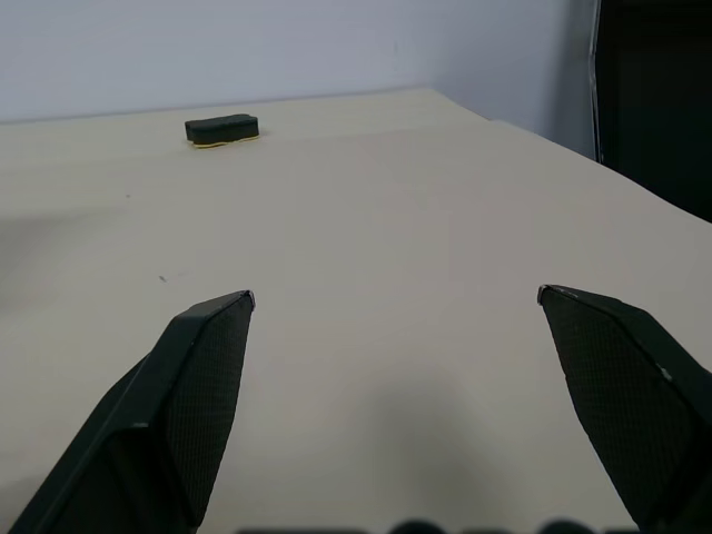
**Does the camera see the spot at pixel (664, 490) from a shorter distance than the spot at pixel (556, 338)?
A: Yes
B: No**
A

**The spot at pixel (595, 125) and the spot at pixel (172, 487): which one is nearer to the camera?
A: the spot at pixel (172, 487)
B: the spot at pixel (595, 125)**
A

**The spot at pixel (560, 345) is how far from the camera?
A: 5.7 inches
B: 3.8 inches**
B

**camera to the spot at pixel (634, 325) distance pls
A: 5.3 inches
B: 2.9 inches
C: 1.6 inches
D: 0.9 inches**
B

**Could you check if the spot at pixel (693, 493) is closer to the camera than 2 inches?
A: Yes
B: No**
B

